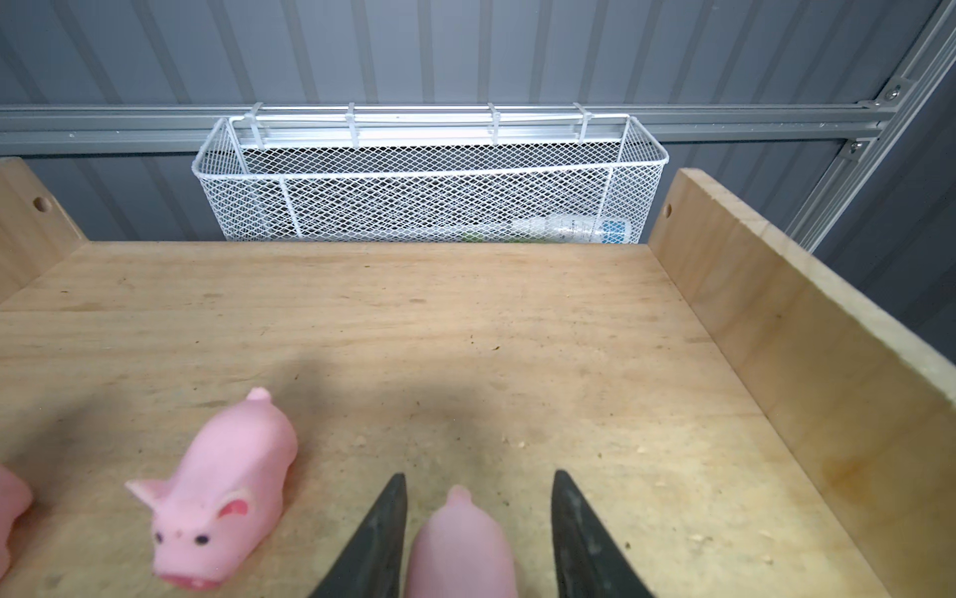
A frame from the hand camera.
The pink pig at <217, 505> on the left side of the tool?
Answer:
yes
